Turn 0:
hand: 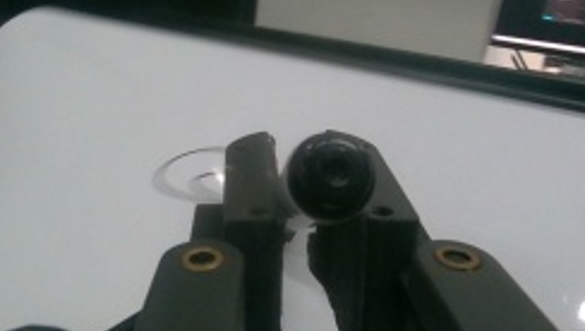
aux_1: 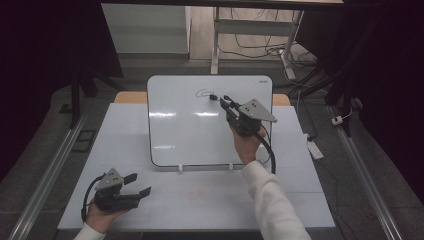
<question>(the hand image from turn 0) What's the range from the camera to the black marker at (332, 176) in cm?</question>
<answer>approx. 7.7 centimeters</answer>
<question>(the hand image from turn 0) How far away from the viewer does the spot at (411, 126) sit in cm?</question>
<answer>approx. 18.6 centimeters</answer>
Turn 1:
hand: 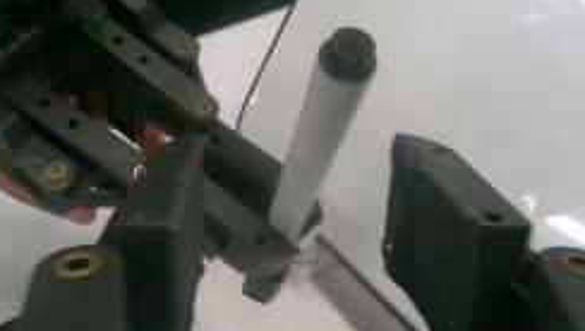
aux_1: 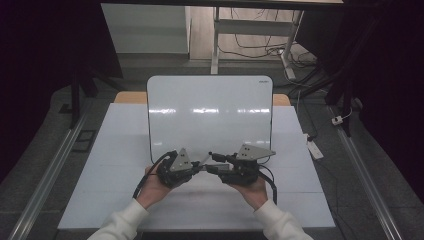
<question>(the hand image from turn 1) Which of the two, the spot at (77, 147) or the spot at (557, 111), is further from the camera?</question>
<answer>the spot at (557, 111)</answer>
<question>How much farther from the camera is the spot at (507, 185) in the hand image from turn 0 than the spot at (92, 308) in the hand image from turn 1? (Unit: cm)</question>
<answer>11.1 centimeters</answer>
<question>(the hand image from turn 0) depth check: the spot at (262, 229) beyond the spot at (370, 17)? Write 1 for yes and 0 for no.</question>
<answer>0</answer>
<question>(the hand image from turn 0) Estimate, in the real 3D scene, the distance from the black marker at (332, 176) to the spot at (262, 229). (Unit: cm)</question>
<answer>approx. 1.4 centimeters</answer>
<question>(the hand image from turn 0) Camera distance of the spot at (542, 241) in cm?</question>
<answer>approx. 16.0 centimeters</answer>
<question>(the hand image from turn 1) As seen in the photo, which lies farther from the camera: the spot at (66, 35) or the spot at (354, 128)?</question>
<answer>the spot at (354, 128)</answer>
